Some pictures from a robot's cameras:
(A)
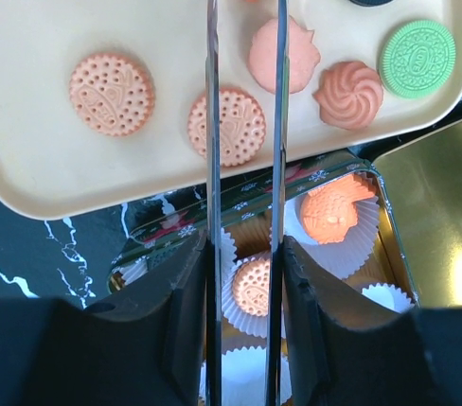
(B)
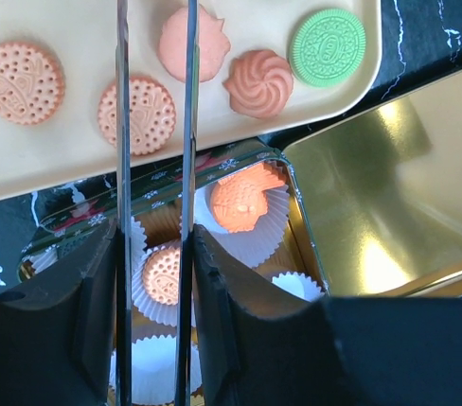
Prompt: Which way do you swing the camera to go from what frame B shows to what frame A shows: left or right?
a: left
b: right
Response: a: left

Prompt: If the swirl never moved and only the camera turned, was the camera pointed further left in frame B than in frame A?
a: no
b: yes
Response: a: no

